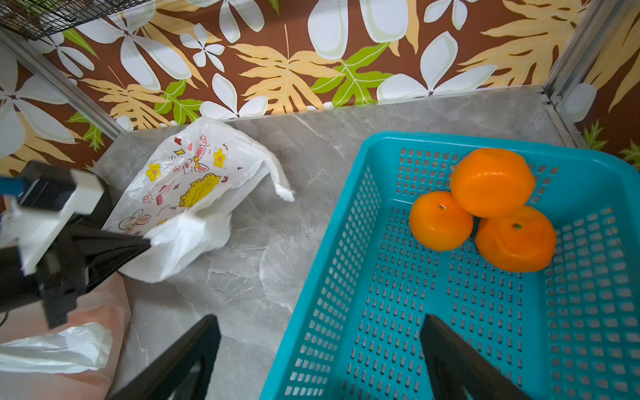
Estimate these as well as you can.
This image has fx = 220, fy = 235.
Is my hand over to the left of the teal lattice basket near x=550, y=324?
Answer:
Yes
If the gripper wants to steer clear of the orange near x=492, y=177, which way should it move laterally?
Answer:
Left
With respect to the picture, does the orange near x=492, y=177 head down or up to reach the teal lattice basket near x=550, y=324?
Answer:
Down
